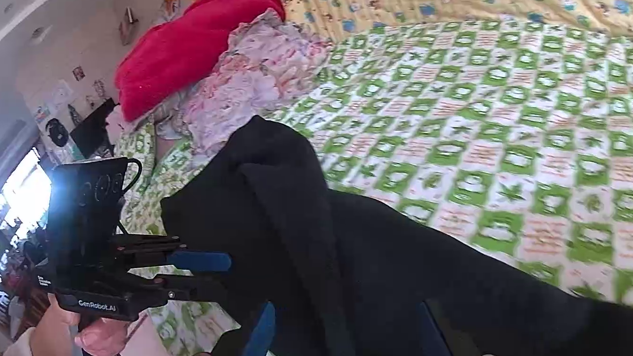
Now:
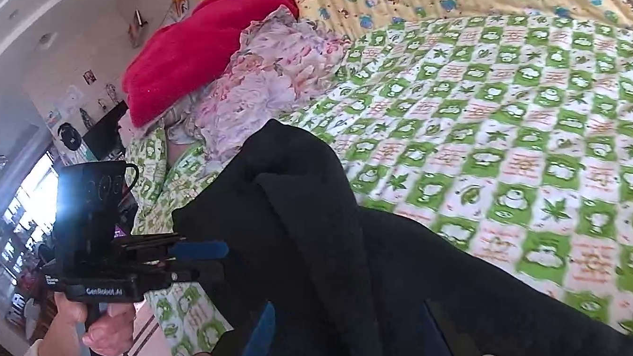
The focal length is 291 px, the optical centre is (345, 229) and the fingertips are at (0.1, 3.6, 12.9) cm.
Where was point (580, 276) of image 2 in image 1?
[531, 248]
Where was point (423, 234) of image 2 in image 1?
[390, 215]
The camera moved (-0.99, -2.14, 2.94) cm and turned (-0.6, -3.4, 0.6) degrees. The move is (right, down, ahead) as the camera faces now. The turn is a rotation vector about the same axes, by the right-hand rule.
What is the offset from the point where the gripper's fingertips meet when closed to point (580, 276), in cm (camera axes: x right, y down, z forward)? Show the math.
Same point in image 1: (531, 248)
Lens distortion: too large to triangulate
Depth ~ 15.2 cm
Right of the camera ~ 16.5 cm
Down from the camera ~ 3.3 cm
Offset = (right, down, depth) - fingertips = (16.5, 3.3, 15.2) - (0.1, 3.6, 12.9) = (16.4, -0.3, 2.3) cm
Between the fingers? no
